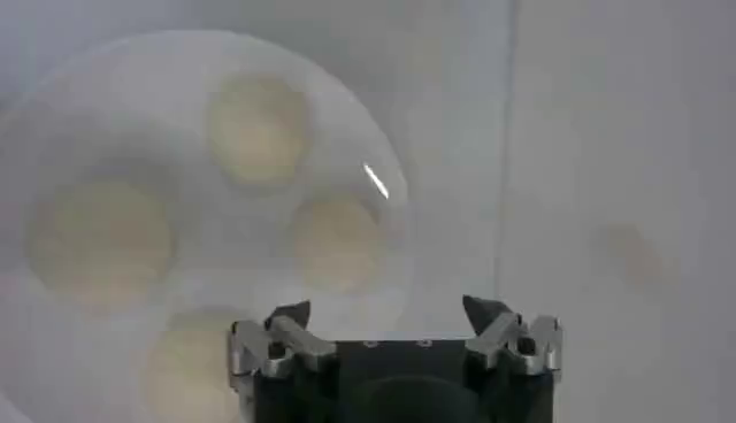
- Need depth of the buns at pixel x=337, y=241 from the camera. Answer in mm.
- Somewhere near 335 mm.
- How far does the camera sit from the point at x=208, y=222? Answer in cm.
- Approximately 28.5 cm.
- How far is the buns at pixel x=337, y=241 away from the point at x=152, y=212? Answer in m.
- Looks like 0.147 m.
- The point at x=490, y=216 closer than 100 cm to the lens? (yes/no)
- Yes
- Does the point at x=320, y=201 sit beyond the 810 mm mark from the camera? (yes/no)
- No
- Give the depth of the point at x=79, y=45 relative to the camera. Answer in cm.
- Close to 25.1 cm.
